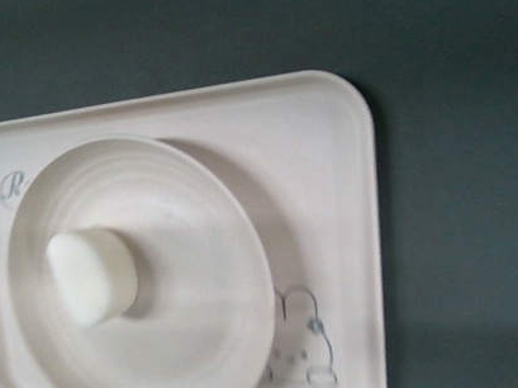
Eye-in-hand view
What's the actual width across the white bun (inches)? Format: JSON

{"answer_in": 2.0}

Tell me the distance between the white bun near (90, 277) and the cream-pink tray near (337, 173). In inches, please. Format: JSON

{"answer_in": 6.2}

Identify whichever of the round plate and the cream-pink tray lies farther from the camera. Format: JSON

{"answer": "round plate"}

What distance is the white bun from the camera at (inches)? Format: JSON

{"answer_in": 11.8}

